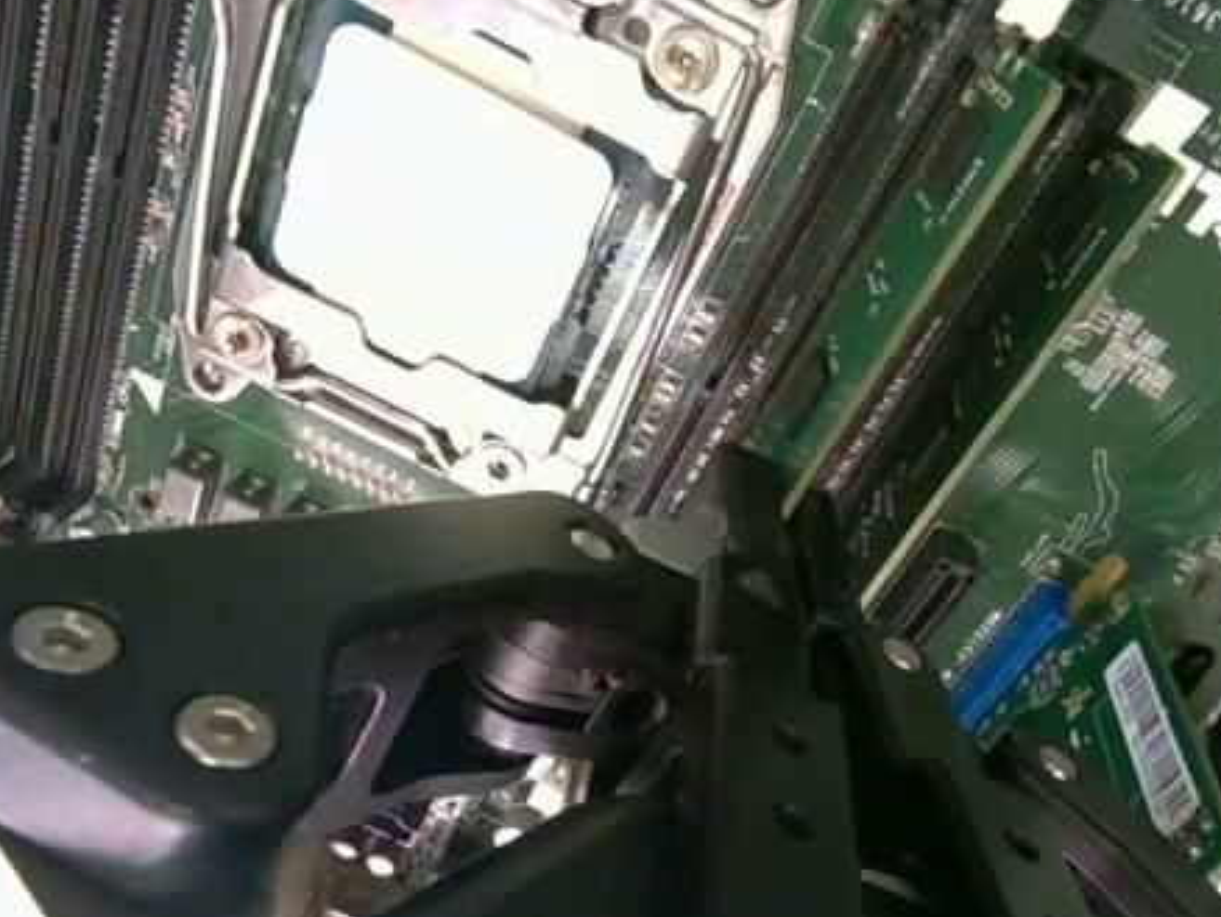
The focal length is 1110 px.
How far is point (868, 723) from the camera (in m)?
0.115
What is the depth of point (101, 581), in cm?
7.8
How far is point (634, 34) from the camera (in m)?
0.145
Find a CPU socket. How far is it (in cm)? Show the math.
Pixel: (450, 188)
Opposite edges: (205, 161), (725, 228)
Span in pixels = sqrt((725 - 205)**2 + (228 - 161)**2) = 524 px
Real span ~ 7.8 cm
Depth = focal length * real span / span in pixels = 1110 * 7.8 / 524 = 16.5 cm
